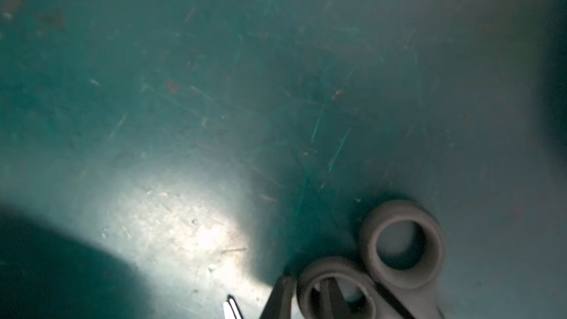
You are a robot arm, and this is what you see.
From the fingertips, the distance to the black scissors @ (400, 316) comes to 4.6 centimeters.
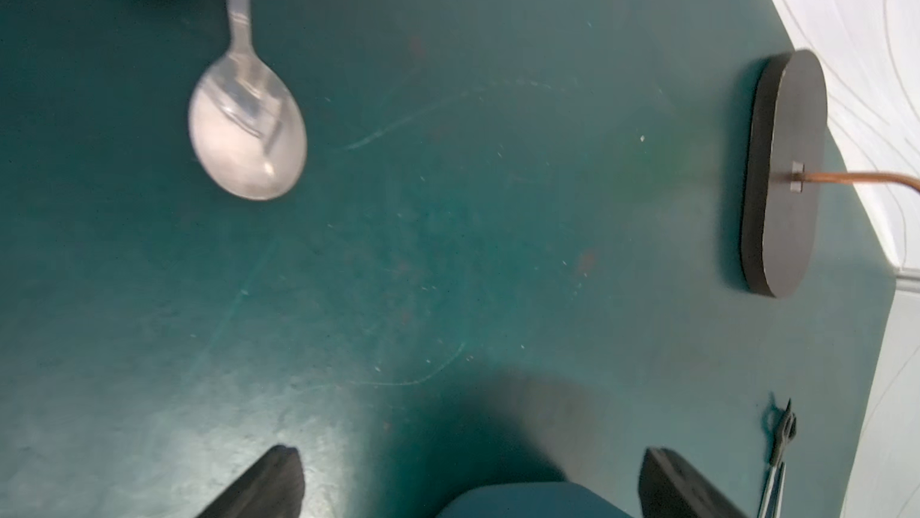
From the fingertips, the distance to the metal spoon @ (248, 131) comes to 12.3 centimeters.
